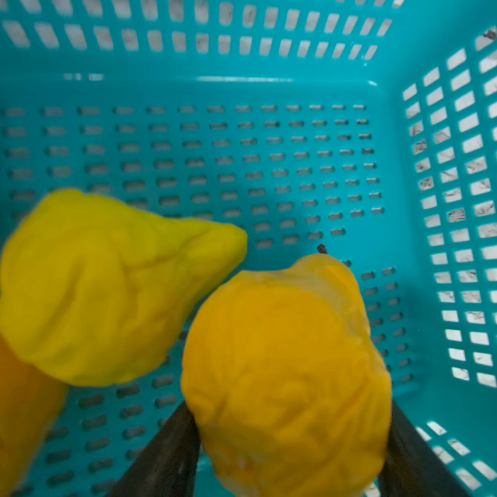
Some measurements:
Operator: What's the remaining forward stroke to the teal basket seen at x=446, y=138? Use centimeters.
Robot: 10.8 centimeters
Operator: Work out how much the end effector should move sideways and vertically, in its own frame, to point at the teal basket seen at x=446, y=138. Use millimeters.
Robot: right by 97 millimeters, up by 71 millimeters
